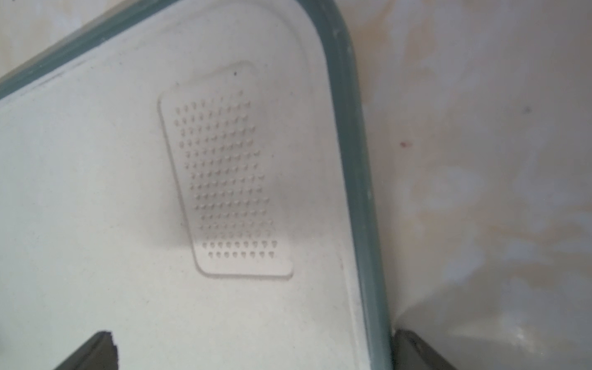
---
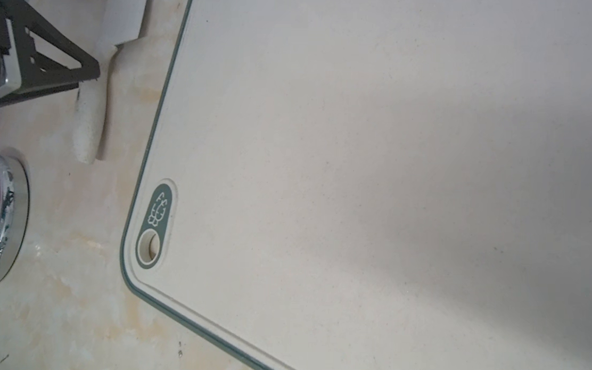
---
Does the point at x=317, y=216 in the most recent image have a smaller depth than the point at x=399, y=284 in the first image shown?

no

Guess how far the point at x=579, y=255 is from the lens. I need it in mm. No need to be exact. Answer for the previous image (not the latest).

about 84 mm

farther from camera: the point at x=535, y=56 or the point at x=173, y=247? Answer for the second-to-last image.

the point at x=173, y=247

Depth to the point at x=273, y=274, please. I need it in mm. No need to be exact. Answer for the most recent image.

about 237 mm

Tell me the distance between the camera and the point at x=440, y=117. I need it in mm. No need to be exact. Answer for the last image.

about 193 mm

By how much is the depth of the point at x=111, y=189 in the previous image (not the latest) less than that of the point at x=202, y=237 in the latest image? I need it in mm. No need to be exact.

158 mm

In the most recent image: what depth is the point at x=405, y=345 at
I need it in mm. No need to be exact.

about 182 mm

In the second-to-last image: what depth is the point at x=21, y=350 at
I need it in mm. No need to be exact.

about 190 mm

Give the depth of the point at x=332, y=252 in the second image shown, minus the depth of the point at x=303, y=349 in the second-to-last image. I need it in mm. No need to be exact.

98 mm

